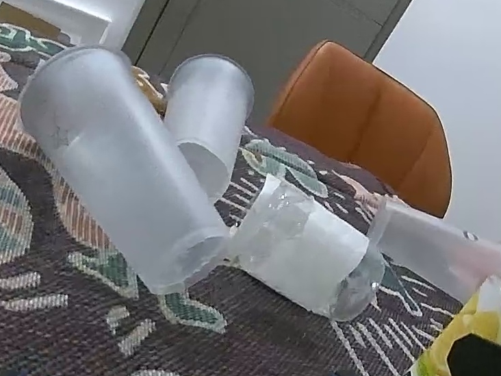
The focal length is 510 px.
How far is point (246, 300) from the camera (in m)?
0.325
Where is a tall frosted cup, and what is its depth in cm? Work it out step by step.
Pixel: (84, 109)
Edges: (81, 202), (170, 134)
Span in the image = √((170 − 81)² + (202 − 134)²) = 112 px
Actual span ≈ 6.5 cm
Distance from the camera = focal length × actual span ÷ span in the image = 510 × 6.5 ÷ 112 = 29.6 cm
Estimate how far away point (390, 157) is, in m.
0.994
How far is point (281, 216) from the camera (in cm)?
31.6
